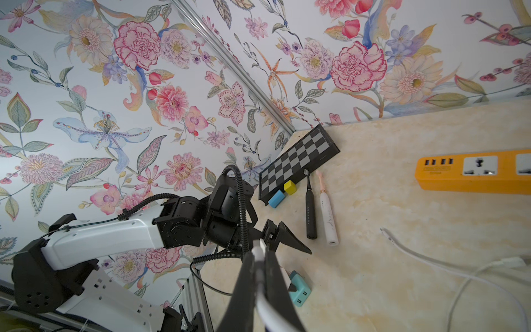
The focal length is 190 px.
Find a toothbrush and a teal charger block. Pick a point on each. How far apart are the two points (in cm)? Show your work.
Toothbrush: at (330, 233), depth ≈ 40.4 cm
Teal charger block: at (299, 295), depth ≈ 36.8 cm
Offset across the image ≈ 12.7 cm
Depth offset = 40.4 - 36.8 = 3.6 cm
Straight-line distance = √(offset across the image² + depth offset²) = √(12.7² + 3.6²) = 13.2 cm
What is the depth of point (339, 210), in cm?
44.8
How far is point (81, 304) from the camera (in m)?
0.331
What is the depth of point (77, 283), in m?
0.326
